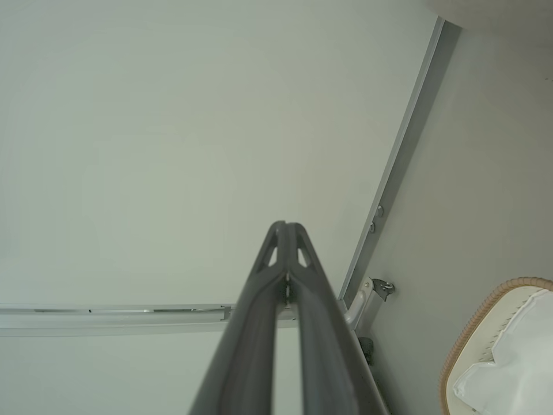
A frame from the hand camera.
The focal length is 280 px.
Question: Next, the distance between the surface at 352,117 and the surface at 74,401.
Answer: Approx. 92.0 cm.

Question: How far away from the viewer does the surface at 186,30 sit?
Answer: Approx. 54.2 cm.

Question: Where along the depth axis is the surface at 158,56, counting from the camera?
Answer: Approx. 55.9 cm.

